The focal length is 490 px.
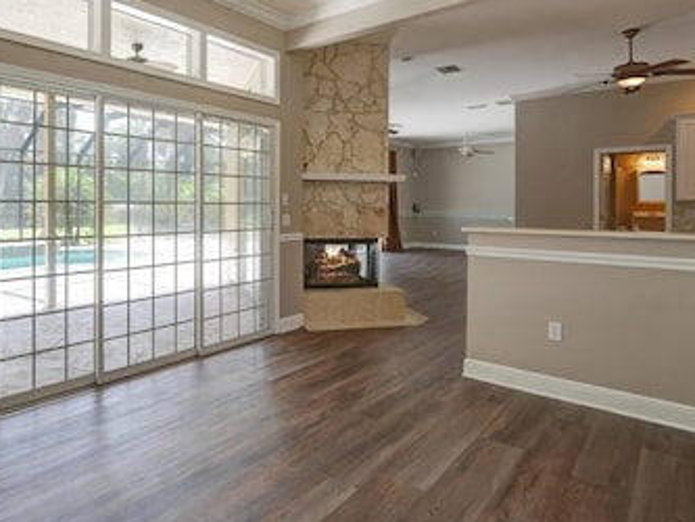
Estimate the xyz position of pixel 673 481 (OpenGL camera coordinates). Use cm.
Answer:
(150, -103, -290)

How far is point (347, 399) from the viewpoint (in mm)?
3539

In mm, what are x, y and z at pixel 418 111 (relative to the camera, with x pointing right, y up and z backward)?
(1252, 2991, -9763)

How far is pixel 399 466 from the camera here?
2.74m

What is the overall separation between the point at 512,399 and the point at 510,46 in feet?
13.5

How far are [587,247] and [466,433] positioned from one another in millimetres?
1526

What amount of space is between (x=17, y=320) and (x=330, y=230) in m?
3.42

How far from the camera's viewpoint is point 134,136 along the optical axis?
3.45 m

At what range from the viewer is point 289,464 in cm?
262

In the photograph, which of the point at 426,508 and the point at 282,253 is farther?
the point at 282,253

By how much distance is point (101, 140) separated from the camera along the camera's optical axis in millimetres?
3180

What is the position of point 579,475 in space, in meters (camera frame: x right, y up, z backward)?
(1.08, -1.03, -2.86)

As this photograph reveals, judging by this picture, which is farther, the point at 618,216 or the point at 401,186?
the point at 401,186

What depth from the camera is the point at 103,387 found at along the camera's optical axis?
11.0 feet

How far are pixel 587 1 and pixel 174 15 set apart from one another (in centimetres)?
368

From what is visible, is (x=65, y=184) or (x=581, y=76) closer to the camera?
(x=65, y=184)

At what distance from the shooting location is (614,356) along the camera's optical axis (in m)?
3.71

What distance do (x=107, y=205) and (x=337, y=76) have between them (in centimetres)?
313

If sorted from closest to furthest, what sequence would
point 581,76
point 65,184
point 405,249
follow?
point 65,184, point 581,76, point 405,249

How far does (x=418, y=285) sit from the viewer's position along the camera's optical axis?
28.4ft

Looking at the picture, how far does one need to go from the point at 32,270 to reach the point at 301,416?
2013 mm

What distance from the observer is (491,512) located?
244cm

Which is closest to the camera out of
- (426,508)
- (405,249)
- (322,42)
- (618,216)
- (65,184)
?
(426,508)
